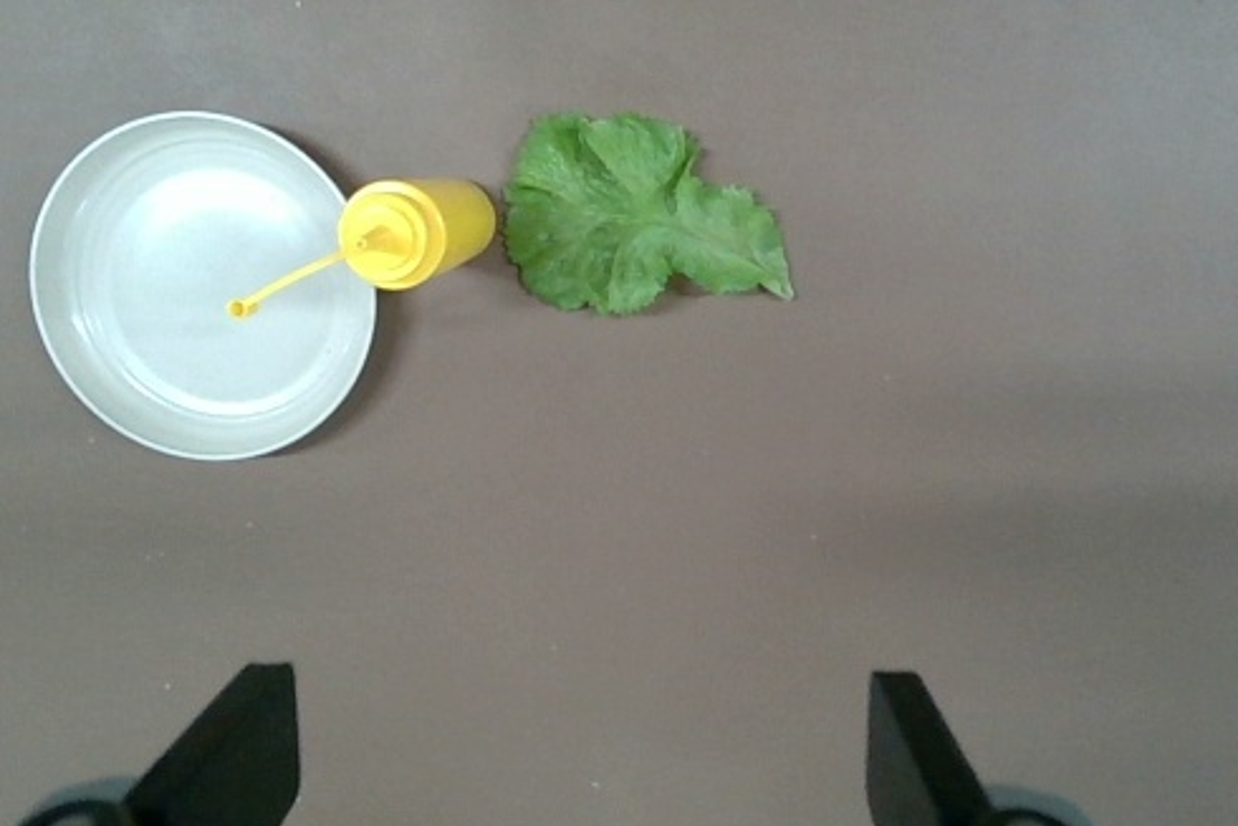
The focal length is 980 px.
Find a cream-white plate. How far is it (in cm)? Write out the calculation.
Position in the image: (185, 208)
Edge pixels: (141, 119), (256, 453)
Apparent size = √((256 − 141)² + (453 − 119)²) = 353 px
Real size ≈ 19.8 cm
Depth = focal length × real size ÷ apparent size = 980 × 19.8 ÷ 353 = 55.0 cm
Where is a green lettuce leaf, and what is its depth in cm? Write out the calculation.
Position in the image: (612, 213)
Edge pixels: (506, 214), (771, 214)
Apparent size = 771 − 506 = 265 px
Real size ≈ 15.0 cm
Depth = focal length × real size ÷ apparent size = 980 × 15.0 ÷ 265 = 55.5 cm
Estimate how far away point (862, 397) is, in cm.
57.3
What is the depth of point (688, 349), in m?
0.572
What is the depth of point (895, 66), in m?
0.543
